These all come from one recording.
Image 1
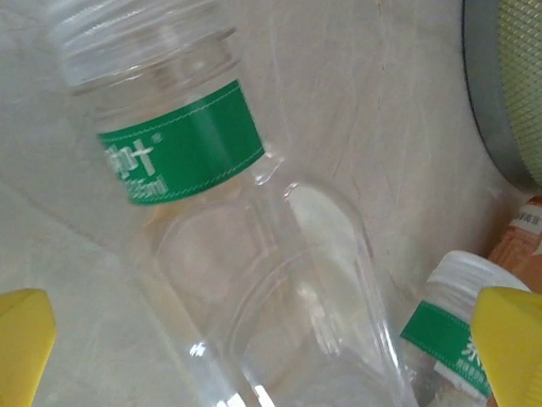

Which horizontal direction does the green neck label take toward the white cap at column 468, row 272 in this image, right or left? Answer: right
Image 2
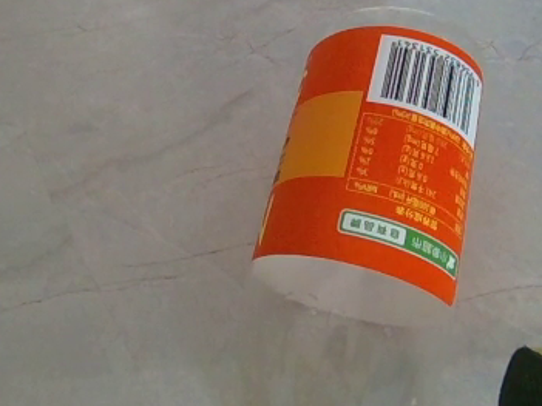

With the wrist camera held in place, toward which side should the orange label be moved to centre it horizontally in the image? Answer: left
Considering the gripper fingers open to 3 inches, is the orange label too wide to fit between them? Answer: no
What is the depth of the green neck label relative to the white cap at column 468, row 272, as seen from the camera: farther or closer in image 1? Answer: closer
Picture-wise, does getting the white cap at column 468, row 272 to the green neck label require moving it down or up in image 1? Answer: up
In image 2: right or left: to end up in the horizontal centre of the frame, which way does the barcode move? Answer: left
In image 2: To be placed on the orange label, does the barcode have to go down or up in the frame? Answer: down
